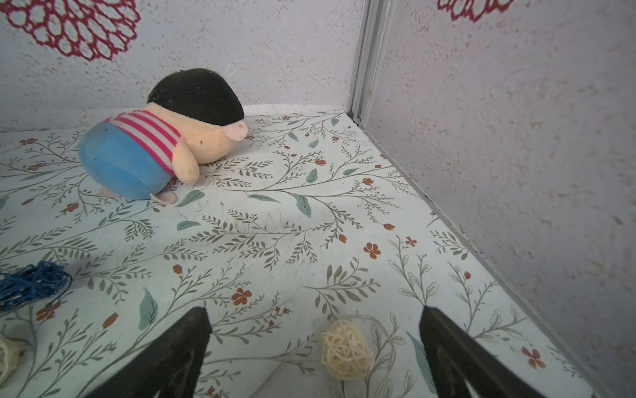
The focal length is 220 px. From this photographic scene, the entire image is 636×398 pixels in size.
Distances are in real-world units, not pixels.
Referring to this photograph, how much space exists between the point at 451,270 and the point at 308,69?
0.41m

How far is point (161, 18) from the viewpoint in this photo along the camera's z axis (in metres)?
0.34

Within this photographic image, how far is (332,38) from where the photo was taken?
1.407 feet

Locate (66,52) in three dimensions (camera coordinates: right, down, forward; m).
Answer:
(-0.373, -0.198, 0.332)

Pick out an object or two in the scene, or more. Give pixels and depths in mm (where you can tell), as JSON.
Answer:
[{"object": "cream ball", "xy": [346, 349], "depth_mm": 137}, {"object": "blue ball", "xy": [32, 284]}, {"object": "striped plush doll", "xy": [161, 137], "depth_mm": 229}]

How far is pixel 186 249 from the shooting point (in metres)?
0.21

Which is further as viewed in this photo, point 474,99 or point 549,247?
point 474,99

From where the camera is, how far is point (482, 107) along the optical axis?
0.27m

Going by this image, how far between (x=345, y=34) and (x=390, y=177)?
11.62 inches

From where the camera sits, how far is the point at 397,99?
15.87 inches

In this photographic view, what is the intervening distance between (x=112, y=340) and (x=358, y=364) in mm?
169

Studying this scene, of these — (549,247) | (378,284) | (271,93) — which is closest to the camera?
(378,284)

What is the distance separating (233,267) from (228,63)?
1.179ft

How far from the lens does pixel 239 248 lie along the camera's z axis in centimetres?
21.3

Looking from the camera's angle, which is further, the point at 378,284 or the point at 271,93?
the point at 271,93

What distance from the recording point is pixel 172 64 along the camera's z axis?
0.38 metres

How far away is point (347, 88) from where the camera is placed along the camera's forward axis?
0.50 metres

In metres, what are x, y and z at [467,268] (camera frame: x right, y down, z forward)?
(0.147, 0.066, 0.215)
